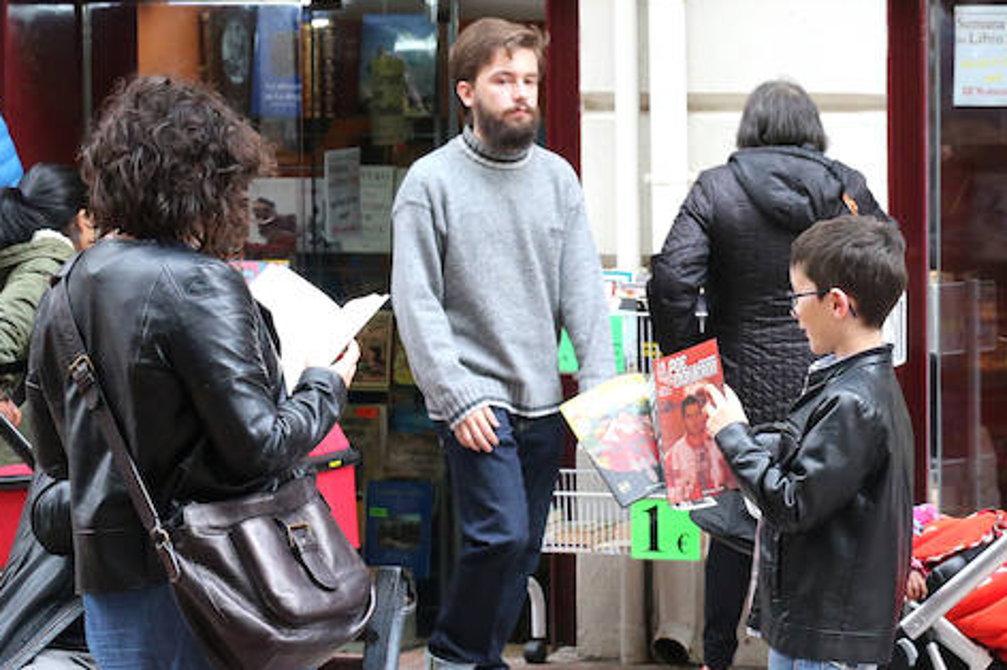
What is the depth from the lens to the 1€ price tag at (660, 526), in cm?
833.6
